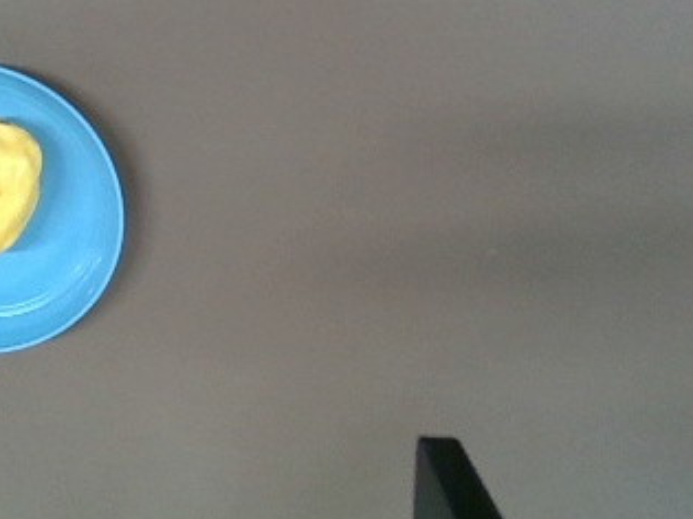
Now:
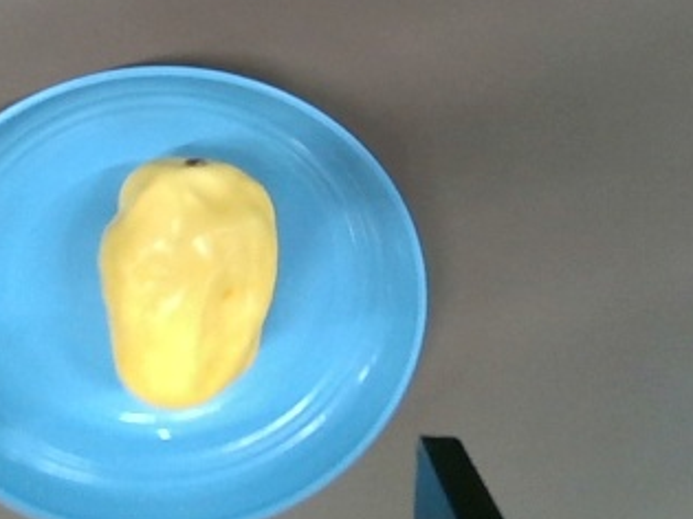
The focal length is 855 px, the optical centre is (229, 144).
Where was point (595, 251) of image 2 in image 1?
[240, 242]
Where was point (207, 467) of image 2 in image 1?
out of view
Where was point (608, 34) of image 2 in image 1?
[261, 114]
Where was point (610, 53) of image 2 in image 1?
[261, 125]
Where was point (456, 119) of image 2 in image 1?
[166, 141]
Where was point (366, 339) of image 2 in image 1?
[89, 257]
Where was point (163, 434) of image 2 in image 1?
out of view
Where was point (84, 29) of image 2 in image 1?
out of view
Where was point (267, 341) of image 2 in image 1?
[33, 244]
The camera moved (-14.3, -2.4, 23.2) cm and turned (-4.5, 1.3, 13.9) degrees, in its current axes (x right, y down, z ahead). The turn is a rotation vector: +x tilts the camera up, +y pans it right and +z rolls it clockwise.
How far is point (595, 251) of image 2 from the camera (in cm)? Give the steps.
Match in image 1: (240, 242)
Lens distortion: small
Corrected for the turn = (240, 242) rotated by (4.5, -1.3, -13.9) degrees = (236, 172)
Shift in x = 236 - 595 = -359 px
Pixels from centre = 236 - 229 = 7 px
Depth = (focal length * move right - pixels from centre * move ahead) / shift = (855 * (-14.3) - 7 * 23.2) / (-359) = (-12226.5 - 162.4) / (-359) = -12388.9 / (-359) = 34.5 cm
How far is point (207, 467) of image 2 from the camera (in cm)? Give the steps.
Match in image 1: out of view, so can't triangulate
Estimated depth: about 34.7 cm
